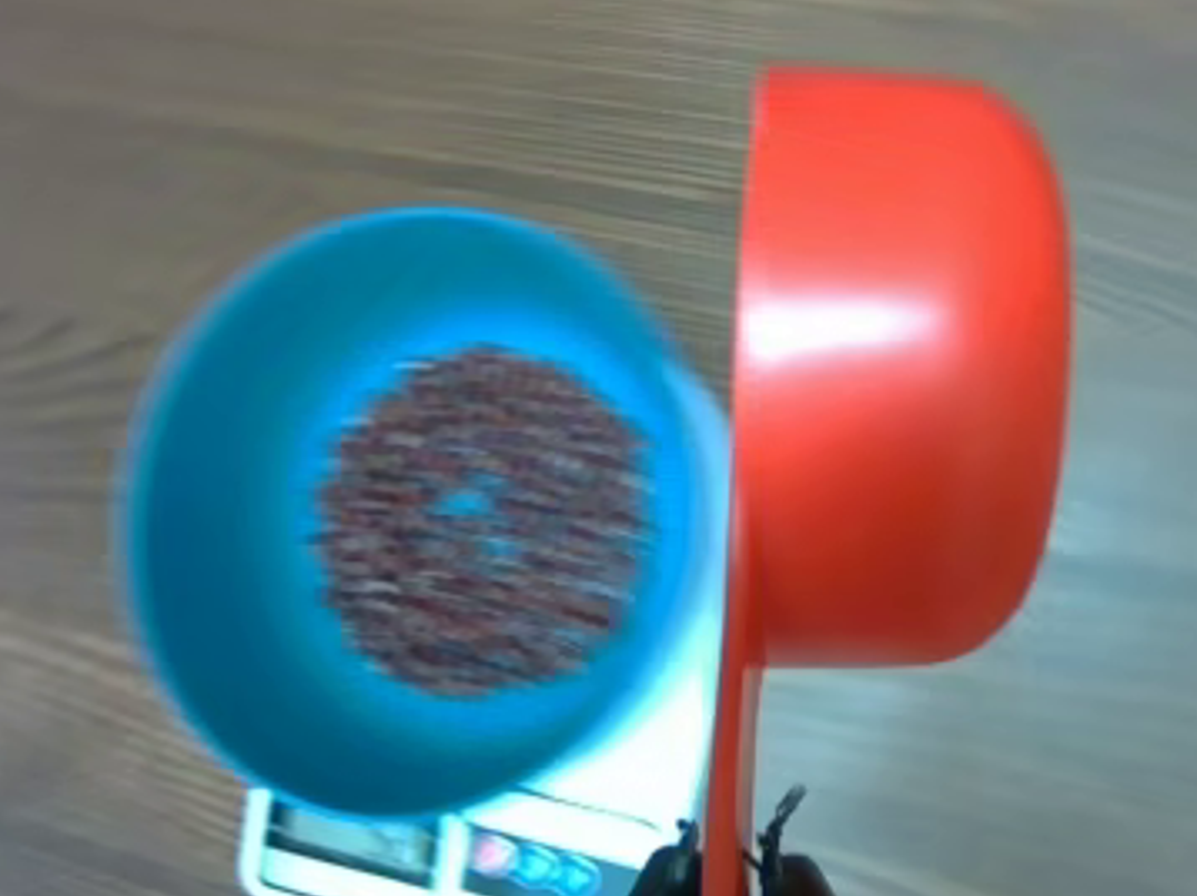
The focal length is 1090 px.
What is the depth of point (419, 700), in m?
0.344
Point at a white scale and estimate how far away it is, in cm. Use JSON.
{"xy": [489, 884], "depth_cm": 36.0}
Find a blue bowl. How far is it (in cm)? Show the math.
Position in the image: (392, 285)
Edges: (346, 222), (474, 800)
Size in the image = sqrt((474 - 346)**2 + (800 - 222)**2) = 592 px
True size ~ 16.4 cm
Depth = focal length * true size / size in the image = 1090 * 16.4 / 592 = 30.2 cm
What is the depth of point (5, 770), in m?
0.412
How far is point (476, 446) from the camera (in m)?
0.352
